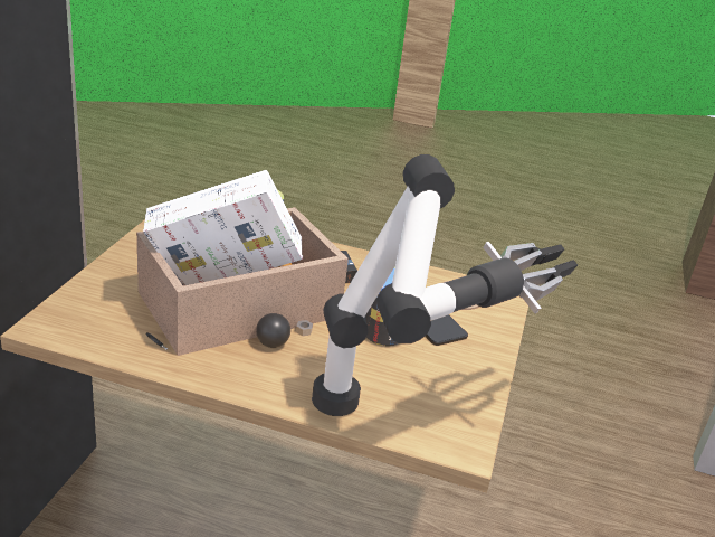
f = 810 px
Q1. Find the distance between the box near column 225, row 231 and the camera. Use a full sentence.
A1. The depth at the box near column 225, row 231 is 130 cm.

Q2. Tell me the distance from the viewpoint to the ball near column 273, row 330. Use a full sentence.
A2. Judging by eye, the ball near column 273, row 330 is 130 cm from the camera.

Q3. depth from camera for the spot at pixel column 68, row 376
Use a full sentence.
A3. Measured from the camera, the spot at pixel column 68, row 376 is 197 cm away.

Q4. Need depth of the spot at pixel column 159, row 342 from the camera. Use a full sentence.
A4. From the lens, the spot at pixel column 159, row 342 is about 131 cm away.

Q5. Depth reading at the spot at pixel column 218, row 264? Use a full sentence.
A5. The range from the camera to the spot at pixel column 218, row 264 is 135 cm.

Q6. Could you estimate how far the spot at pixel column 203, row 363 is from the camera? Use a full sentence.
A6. In camera coordinates, the spot at pixel column 203, row 363 has a depth of 128 cm.

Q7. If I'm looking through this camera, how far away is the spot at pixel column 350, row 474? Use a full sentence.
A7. The spot at pixel column 350, row 474 appears at a camera distance of 222 cm.

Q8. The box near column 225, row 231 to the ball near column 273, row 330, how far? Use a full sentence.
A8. A straight line from the box near column 225, row 231 to the ball near column 273, row 330 would be 18 cm long.

